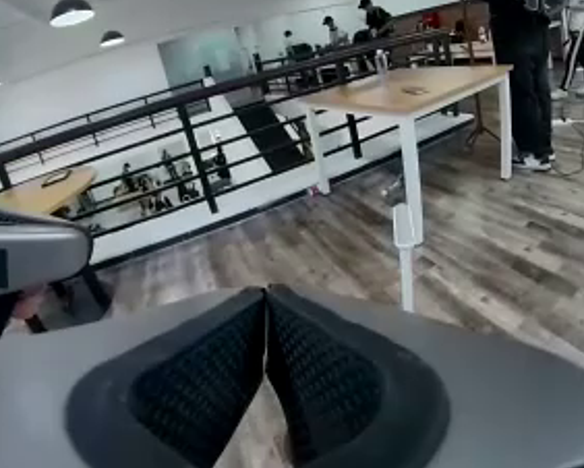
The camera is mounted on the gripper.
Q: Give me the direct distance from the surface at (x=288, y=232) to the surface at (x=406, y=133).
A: I get 100.4cm.
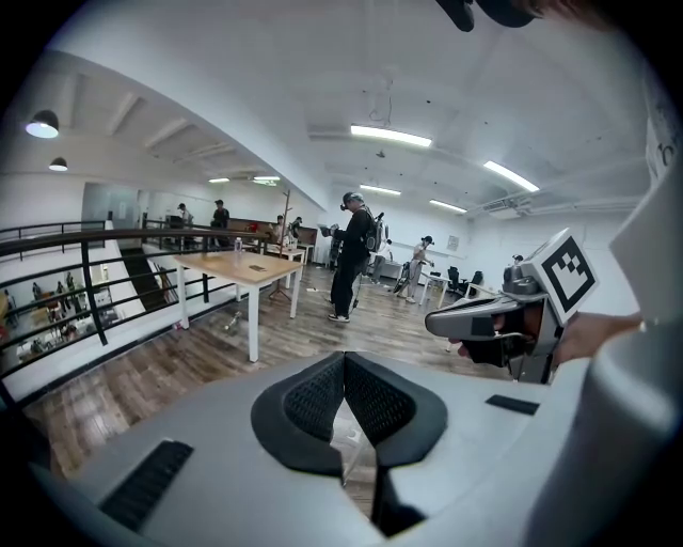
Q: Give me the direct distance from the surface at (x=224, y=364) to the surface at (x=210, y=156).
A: I get 622.9cm.
